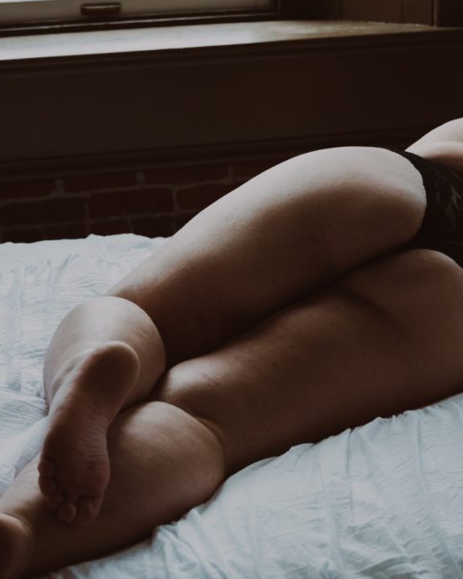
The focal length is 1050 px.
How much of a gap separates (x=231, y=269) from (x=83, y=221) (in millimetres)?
1590

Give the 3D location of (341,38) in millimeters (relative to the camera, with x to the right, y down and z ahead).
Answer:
(291, -665, 2740)

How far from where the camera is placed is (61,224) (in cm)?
288

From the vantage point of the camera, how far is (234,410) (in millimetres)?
1235

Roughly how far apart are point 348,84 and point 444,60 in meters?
0.28

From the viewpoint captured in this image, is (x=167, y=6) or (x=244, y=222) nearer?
(x=244, y=222)

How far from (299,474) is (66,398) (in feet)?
0.90

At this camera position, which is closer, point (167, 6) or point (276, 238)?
point (276, 238)

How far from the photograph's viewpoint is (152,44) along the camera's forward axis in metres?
2.72

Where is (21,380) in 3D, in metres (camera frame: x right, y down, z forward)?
(-0.29, 0.13, 1.49)

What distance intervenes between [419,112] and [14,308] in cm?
150

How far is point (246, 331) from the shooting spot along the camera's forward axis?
137 centimetres

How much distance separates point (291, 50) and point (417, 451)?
5.74 feet

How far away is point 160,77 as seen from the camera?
2706mm

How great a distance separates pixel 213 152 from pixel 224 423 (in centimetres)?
168

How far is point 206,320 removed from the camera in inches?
53.5

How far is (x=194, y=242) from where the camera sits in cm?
141

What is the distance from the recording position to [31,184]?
2812mm

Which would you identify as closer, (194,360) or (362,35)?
(194,360)

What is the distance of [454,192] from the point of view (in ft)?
4.86

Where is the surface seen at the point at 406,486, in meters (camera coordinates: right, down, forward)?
(0.19, 0.21, 1.13)

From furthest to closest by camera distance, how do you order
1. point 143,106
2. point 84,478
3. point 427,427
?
point 143,106, point 427,427, point 84,478

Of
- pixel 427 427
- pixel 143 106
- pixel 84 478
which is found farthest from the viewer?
pixel 143 106
